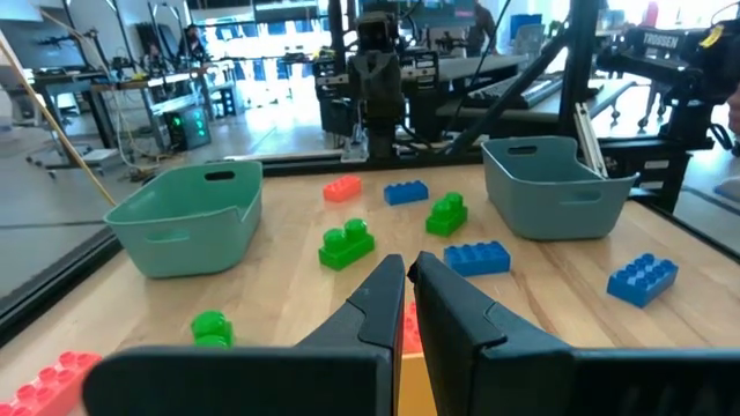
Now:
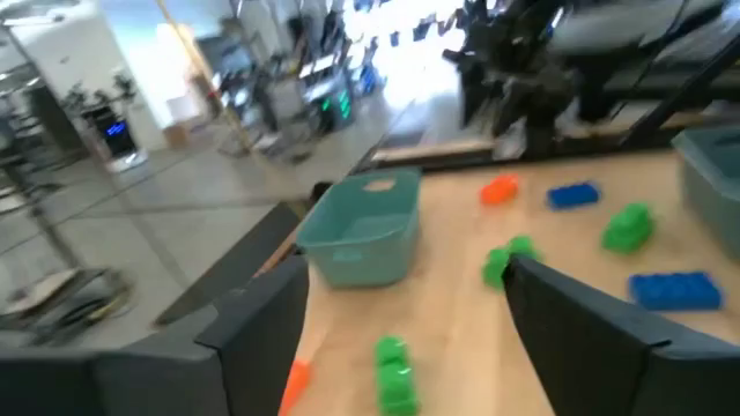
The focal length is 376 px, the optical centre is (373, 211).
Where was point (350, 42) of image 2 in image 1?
[211, 59]
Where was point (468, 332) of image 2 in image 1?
[300, 308]
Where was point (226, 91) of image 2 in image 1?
[43, 89]
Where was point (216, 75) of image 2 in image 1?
[29, 67]
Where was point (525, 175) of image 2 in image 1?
[368, 177]
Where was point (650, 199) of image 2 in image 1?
[465, 196]
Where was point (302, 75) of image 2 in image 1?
[151, 84]
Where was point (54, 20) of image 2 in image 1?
out of view
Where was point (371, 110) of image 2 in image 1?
[231, 131]
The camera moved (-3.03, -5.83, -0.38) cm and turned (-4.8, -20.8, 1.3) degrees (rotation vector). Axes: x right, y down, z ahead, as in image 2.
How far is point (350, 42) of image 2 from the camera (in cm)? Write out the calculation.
Same point in image 1: (211, 59)
Lens distortion: small
With the camera's turn undone = (211, 59) rotated by (4.8, 20.8, -1.3) degrees = (350, 38)
Shift in y = 38 - 42 = -4 px, too small to triangulate
Estimated depth ≈ 527.0 cm
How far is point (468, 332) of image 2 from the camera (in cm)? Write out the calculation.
Same point in image 1: (300, 308)
Lens distortion: small
With the camera's turn undone = (300, 308) rotated by (4.8, 20.8, -1.3) degrees = (440, 275)
Shift in y = 275 - 332 = -57 px
Pixels from centre = 275 - 211 = 64 px
Depth = (focal length × move down - pixels from centre × move ahead) / shift = (376 × (-5.83) - 64 × (-0.38)) / (-57) = (-2192.08 - (-24.32)) / (-57) = -2167.76 / (-57) = 38.0 cm
